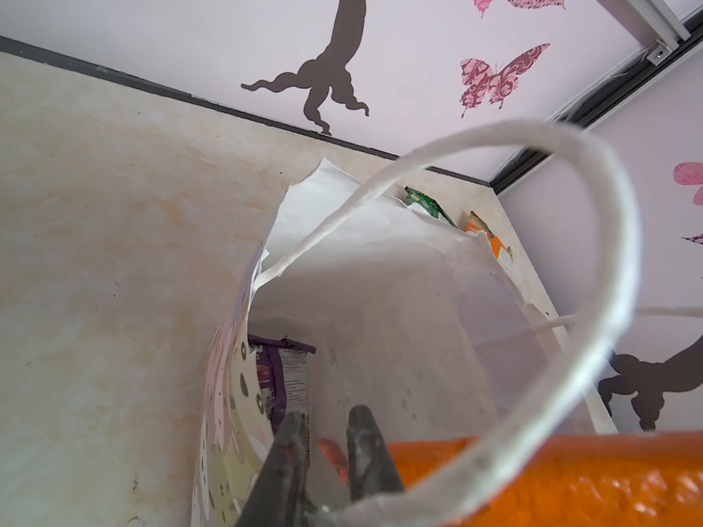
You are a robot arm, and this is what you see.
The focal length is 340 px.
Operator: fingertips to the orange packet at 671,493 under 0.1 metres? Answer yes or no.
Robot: Yes
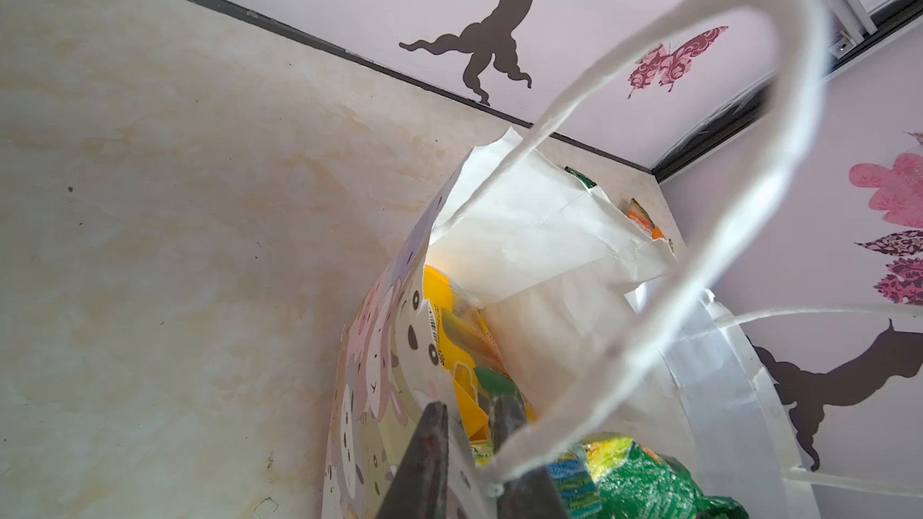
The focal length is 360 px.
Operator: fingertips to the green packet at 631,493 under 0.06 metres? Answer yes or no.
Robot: No
